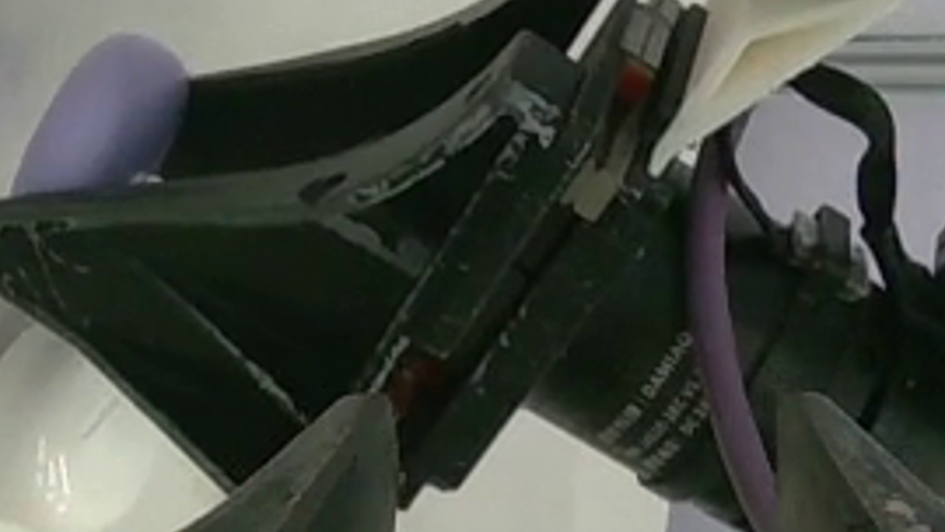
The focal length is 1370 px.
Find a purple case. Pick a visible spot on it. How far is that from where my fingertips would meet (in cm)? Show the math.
Where the fingertips would meet: at (581, 422), depth ≈ 14.9 cm
Purple case: at (110, 110), depth ≈ 26.6 cm
Forward = object depth − fingertip depth = 26.6 − 14.9 = 11.7 cm
Right of the fingertips ≈ -9.4 cm
Down from the fingertips ≈ -4.6 cm
Total distance = √(forward² + right² + down²) = √(11.7² + (-9.4)² + (-4.6)²) = 15.7 cm
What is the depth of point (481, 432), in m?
0.238
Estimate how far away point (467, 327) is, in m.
0.218
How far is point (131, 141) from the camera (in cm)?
27.0
